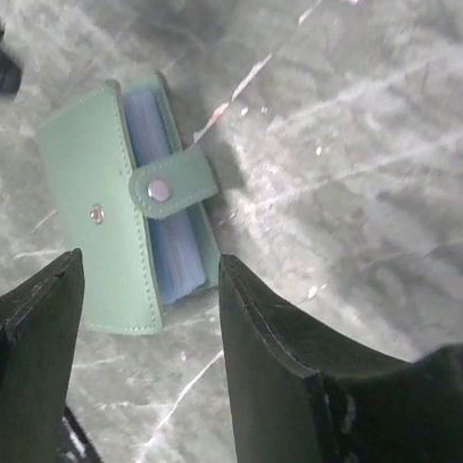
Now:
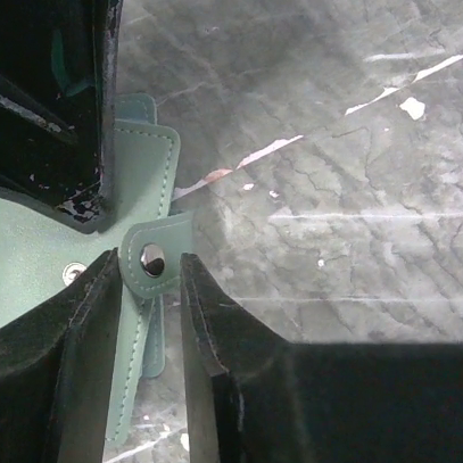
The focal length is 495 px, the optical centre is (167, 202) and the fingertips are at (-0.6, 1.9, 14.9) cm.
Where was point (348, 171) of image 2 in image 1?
[316, 67]
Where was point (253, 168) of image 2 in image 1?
[243, 96]
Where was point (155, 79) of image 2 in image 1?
[155, 58]
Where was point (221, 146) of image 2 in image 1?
[215, 88]
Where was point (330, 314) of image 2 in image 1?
[340, 190]
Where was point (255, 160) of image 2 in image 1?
[243, 89]
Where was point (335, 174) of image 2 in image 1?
[306, 74]
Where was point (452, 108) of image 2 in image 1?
out of view
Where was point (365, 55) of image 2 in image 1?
out of view
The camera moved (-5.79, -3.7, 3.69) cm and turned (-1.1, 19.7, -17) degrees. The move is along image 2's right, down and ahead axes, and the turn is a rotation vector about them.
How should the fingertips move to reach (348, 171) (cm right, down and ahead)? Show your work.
Match in image 1: (316, 67)
Lens distortion: small
With the camera's turn undone = (316, 67) rotated by (1.1, -19.7, 17) degrees = (177, 87)
Disparity in x = 177 - 348 = -171 px
Pixels from centre = 177 - 167 = 10 px
Depth = (focal length * move right - pixels from centre * move ahead) / disparity = (495 * (-5.79) - 10 * 3.69) / (-171) = (-2866.05 - 36.9) / (-171) = -2902.95 / (-171) = 17.0 cm
Right of the camera = (x - centre x) * depth / focal length = (348 - 167) * 17.0 / 495 = 6.2 cm
Down from the camera = (y - centre y) * depth / focal length = (171 - 202) * 17.0 / 495 = -1.1 cm
Offset = (right, down, depth) - fingertips = (6.2, -1.1, 17.0) - (-0.6, 1.9, 14.9) = (6.8, -3.0, 2.1) cm
Between the fingers? no
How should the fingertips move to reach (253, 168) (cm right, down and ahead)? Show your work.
Match in image 1: (243, 96)
Lens distortion: small
With the camera's turn undone = (243, 96) rotated by (1.1, -19.7, 17) degrees = (103, 88)
Disparity in x = 103 - 253 = -150 px
Pixels from centre = 103 - 167 = -64 px
Depth = (focal length * move right - pixels from centre * move ahead) / disparity = (495 * (-5.79) - (-64) * 3.69) / (-150) = (-2866.05 - (-236.16)) / (-150) = -2629.89 / (-150) = 17.5 cm
Right of the camera = (x - centre x) * depth / focal length = (253 - 167) * 17.5 / 495 = 3.0 cm
Down from the camera = (y - centre y) * depth / focal length = (168 - 202) * 17.5 / 495 = -1.2 cm
Offset = (right, down, depth) - fingertips = (3.0, -1.2, 17.5) - (-0.6, 1.9, 14.9) = (3.6, -3.1, 2.6) cm
Between the fingers? no
